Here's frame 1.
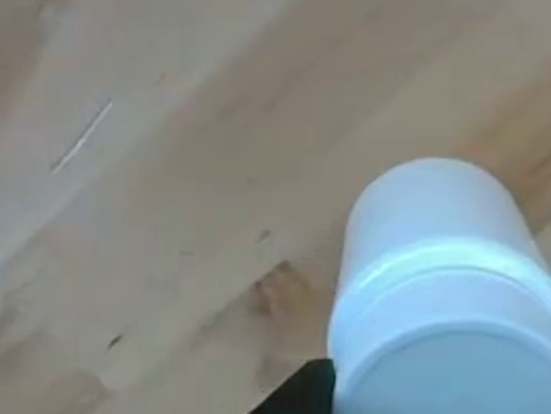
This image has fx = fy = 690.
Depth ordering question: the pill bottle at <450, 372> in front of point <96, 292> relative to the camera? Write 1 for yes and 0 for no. 1
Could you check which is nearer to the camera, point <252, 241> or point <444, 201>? point <444, 201>
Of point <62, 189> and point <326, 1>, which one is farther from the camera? point <62, 189>
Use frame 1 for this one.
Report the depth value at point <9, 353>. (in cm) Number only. 19.9
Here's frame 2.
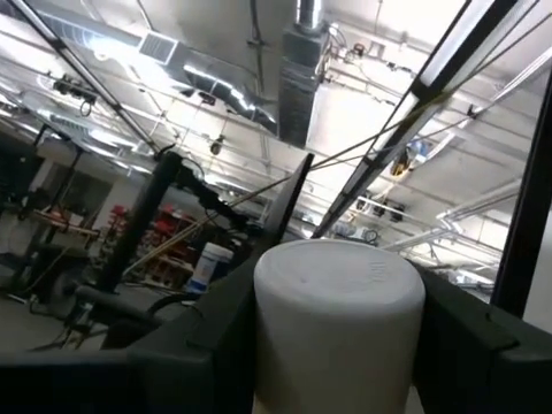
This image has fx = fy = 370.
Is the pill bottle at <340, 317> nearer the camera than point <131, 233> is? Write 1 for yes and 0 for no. 1
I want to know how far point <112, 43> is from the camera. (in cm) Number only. 338.0
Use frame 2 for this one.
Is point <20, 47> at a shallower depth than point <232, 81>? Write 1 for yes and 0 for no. 0
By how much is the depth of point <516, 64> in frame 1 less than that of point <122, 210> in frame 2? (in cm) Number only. 482.4
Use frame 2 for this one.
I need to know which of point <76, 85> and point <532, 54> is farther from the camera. point <76, 85>
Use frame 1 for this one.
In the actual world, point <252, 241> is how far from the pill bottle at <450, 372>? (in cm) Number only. 9.7
